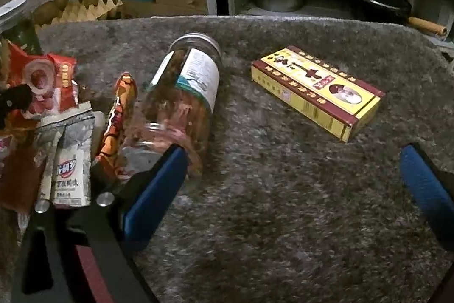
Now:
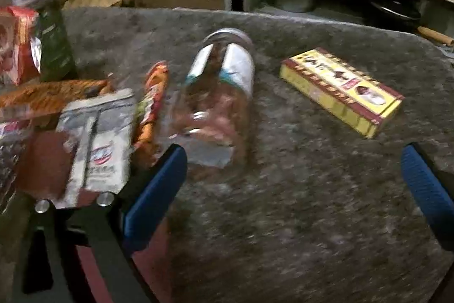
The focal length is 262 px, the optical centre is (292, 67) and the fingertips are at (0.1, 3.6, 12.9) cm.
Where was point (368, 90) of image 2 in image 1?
[343, 88]
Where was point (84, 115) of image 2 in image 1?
[53, 130]
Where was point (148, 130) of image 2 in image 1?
[109, 142]
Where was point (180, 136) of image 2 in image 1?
[133, 148]
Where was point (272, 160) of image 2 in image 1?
[236, 170]
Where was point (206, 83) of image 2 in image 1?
[165, 92]
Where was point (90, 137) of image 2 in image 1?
[56, 151]
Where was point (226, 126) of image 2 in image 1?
[181, 136]
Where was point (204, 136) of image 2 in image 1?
[155, 147]
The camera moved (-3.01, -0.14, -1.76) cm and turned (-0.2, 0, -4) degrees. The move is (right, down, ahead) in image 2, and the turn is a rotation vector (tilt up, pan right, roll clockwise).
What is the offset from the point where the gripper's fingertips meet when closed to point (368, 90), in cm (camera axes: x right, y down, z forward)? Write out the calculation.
Same point in image 1: (343, 88)
Lens distortion: small
Without the rotation = (343, 88) rotated by (0.2, 0, 4) degrees = (341, 91)
Disparity in x = 341 − 368 = -27 px
Pixels from centre = 341 − 292 = 49 px
Depth = (focal length × move right − pixels from centre × move ahead) ÷ disparity = (262 × (-3.01) − 49 × (-1.76)) ÷ (-27) = (-788.62 − (-86.24)) ÷ (-27) = -702.38 ÷ (-27) = 26.0 cm
Right of the camera ≈ 7.7 cm
Down from the camera ≈ 2.3 cm
From the fingertips = (right, down, depth) − fingertips = (7.7, 2.3, 26.0) − (0.1, 3.6, 12.9) = (7.6, -1.3, 13.1) cm
Between the fingers? no
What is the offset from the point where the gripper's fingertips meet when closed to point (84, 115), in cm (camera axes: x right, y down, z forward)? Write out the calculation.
Same point in image 1: (53, 130)
Lens distortion: too large to triangulate
Depth by eye ≈ 15.7 cm
Right of the camera ≈ -16.6 cm
Down from the camera ≈ 3.8 cm
From the fingertips = (right, down, depth) − fingertips = (-16.6, 3.8, 15.7) − (0.1, 3.6, 12.9) = (-16.7, 0.2, 2.8) cm
Between the fingers? no
